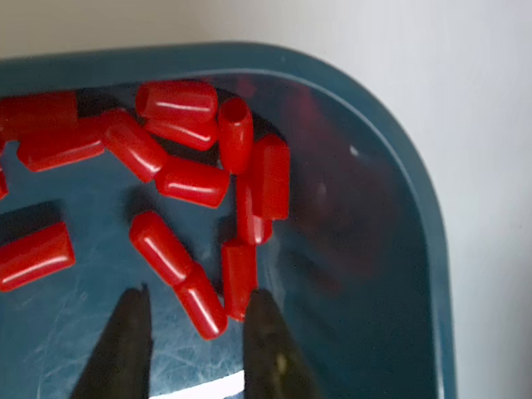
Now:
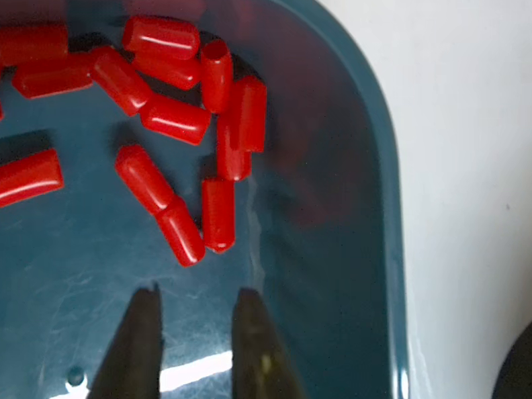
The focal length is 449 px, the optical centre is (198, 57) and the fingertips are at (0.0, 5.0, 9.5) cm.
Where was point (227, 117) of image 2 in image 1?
[247, 178]
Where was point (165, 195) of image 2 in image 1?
[184, 265]
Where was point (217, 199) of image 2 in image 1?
[238, 265]
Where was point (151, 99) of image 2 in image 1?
[166, 164]
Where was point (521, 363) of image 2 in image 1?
out of view
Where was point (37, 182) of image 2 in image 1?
[46, 260]
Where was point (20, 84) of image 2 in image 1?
[26, 157]
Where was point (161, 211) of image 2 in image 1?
[180, 283]
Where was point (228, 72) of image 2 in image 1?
[248, 132]
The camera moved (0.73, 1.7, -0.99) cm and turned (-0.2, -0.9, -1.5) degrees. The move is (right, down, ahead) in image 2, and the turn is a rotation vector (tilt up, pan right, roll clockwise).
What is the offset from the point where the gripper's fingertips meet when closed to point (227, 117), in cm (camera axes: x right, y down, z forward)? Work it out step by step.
Match in image 1: (247, 178)
Lens distortion: small
Without the rotation = (247, 178) rotated by (0.2, 0.9, 1.5) degrees = (251, 178)
Disparity in y = 178 - 117 = 61 px
Pixels from centre = 178 - 57 = 121 px
Depth = (focal length × move down - pixels from centre × move ahead) / disparity = (449 × 1.7 - 121 × (-0.99)) / 61 = (763.3 - (-119.79)) / 61 = 883.09 / 61 = 14.5 cm
Right of the camera = (x - centre x) × depth / focal length = (227 - 198) × 14.5 / 449 = 0.9 cm
Down from the camera = (y - centre y) × depth / focal length = (117 - 57) × 14.5 / 449 = 1.9 cm
From the fingertips = (right, down, depth) - fingertips = (0.9, 1.9, 14.5) - (0.0, 5.0, 9.5) = (0.9, -3.1, 5.0) cm
Between the fingers? no
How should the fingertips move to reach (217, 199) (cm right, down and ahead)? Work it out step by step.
Match in image 1: (238, 265)
Lens distortion: small
Without the rotation = (238, 265) rotated by (0.2, 0.9, 1.5) degrees = (240, 264)
Disparity in y = 264 - 199 = 65 px
Pixels from centre = 264 - 57 = 207 px
Depth = (focal length × move down - pixels from centre × move ahead) / disparity = (449 × 1.7 - 207 × (-0.99)) / 65 = (763.3 - (-204.93)) / 65 = 968.23 / 65 = 14.9 cm
Right of the camera ≈ 0.6 cm
Down from the camera ≈ 4.4 cm
From the fingertips = (right, down, depth) - fingertips = (0.6, 4.4, 14.9) - (0.0, 5.0, 9.5) = (0.6, -0.6, 5.4) cm
Between the fingers? no
